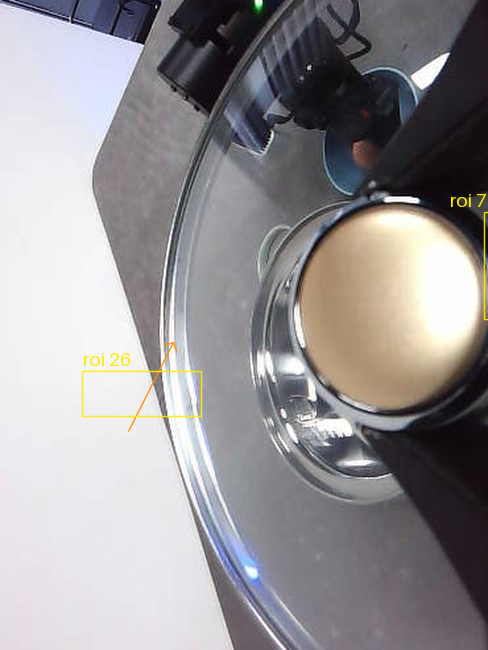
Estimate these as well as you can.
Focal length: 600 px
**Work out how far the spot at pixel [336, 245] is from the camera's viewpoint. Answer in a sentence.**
Measured from the camera, the spot at pixel [336, 245] is 11.0 cm away.

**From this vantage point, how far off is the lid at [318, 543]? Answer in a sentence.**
The camera sees the lid at [318, 543] at a depth of 19.5 cm.

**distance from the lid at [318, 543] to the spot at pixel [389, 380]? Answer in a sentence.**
The lid at [318, 543] and the spot at pixel [389, 380] are 11.2 cm apart.

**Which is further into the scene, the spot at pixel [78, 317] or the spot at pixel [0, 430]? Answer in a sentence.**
Comparing the spot at pixel [0, 430] and the spot at pixel [78, 317], the more distant object is the spot at pixel [78, 317].

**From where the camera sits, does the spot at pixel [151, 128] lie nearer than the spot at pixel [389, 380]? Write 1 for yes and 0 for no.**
0

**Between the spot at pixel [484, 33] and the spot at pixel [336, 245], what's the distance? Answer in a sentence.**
The 3D distance between the spot at pixel [484, 33] and the spot at pixel [336, 245] comes to 4.3 cm.

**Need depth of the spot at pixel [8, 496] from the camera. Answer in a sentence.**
The distance between the lens and the spot at pixel [8, 496] is 81.0 cm.

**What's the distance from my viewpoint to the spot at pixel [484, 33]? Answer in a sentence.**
The distance from the camera to the spot at pixel [484, 33] is 7.6 cm.

